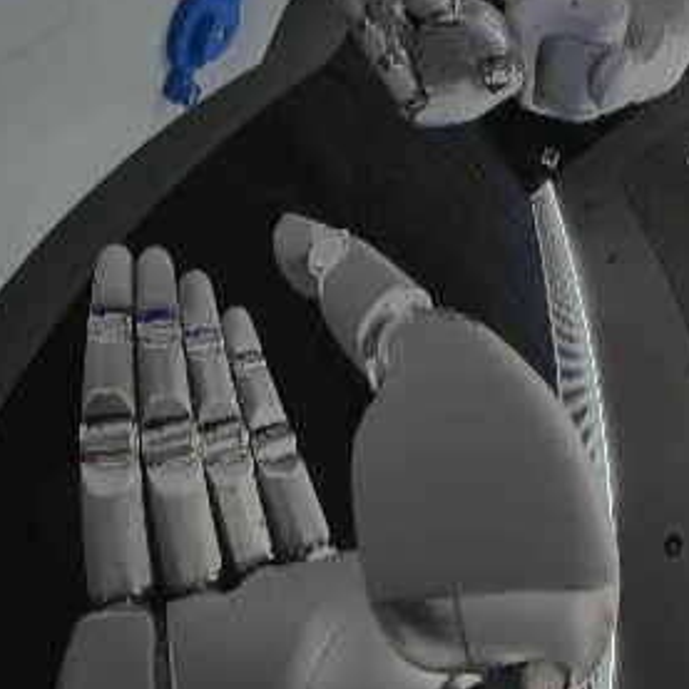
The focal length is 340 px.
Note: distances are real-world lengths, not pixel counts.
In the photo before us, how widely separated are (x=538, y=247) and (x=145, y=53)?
2777mm

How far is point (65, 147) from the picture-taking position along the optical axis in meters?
0.128

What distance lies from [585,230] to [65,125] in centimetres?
261.1

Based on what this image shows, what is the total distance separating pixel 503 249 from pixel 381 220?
1.053m

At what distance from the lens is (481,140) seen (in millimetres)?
2195

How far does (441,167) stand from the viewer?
1618 millimetres

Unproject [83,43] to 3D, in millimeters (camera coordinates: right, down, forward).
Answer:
(-116, -110, 99)

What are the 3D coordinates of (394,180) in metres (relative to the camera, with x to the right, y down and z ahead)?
(0.205, -0.541, 1.304)

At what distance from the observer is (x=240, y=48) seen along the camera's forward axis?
0.828 feet

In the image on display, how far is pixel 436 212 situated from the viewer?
144.7 cm

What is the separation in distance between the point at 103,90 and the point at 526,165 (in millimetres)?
3200

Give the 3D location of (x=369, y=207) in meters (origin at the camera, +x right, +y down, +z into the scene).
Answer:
(0.090, -0.393, 1.156)

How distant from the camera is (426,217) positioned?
1.379 meters

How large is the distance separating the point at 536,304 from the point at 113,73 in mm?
2276

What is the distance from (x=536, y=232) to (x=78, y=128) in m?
2.922

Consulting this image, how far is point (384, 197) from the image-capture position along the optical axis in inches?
48.36

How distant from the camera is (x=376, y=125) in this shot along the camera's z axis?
1349mm

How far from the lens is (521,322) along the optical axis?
1.717 metres
